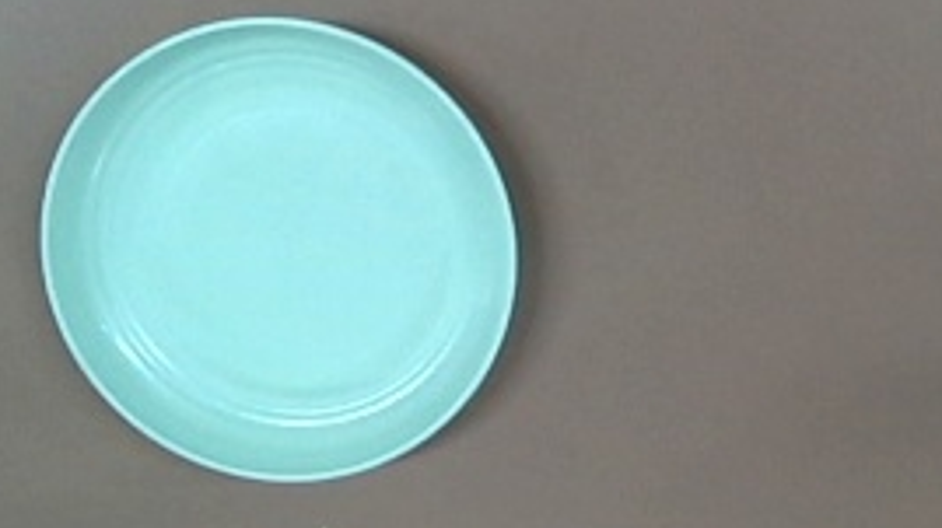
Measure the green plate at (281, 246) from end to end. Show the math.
True size ≈ 20.0 cm
Edge pixels: (40, 250), (520, 250)
Size in pixels = 520 - 40 = 480 px
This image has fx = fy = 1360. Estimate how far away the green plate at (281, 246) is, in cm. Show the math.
Depth = focal length * true size / size in pixels = 1360 * 20.0 / 480 = 56.7 cm
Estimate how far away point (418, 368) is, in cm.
58.6
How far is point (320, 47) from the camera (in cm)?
55.0
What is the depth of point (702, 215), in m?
0.578
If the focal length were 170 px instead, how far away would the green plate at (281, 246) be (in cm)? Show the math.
Depth = focal length * true size / size in pixels = 170 * 20.0 / 480 = 7.1 cm
